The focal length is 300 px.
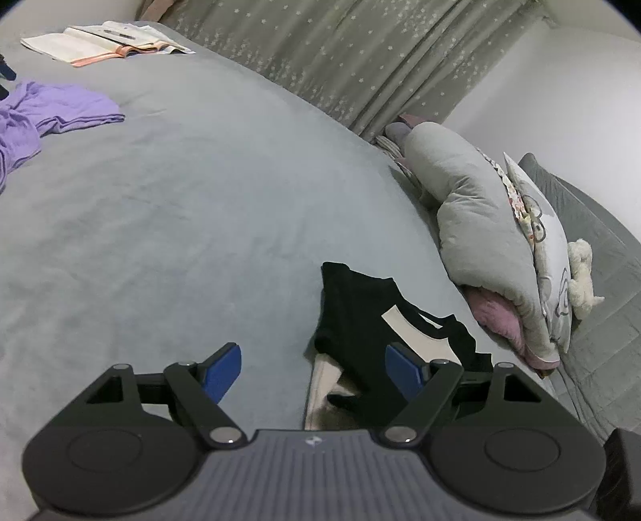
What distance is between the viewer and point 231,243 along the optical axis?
0.308 m

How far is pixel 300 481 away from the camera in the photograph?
4.5 cm

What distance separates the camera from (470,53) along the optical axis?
5.341ft

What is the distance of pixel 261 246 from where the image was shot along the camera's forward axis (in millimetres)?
334

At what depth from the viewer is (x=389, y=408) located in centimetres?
25.6

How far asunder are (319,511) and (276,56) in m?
2.350

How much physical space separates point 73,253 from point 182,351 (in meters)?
0.124

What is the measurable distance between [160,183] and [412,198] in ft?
2.982

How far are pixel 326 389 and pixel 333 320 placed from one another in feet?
0.245

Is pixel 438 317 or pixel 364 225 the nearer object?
pixel 438 317

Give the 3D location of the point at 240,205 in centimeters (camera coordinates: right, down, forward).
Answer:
(-9.3, -9.0, 36.4)

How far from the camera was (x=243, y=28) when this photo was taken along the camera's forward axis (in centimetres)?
154.5

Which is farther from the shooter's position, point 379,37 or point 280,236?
point 379,37

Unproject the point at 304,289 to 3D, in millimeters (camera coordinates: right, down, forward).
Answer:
(-10, 15, 330)

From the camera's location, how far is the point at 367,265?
46.0 cm

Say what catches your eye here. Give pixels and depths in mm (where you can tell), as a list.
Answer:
- open book [100, 44]
- small plush toy [583, 273]
- grey bed [180, 209]: 294 mm
- starred curtain [361, 60]: 1738 mm
- purple garment [48, 112]

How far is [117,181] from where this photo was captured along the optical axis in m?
0.259

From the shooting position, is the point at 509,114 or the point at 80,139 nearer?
the point at 80,139
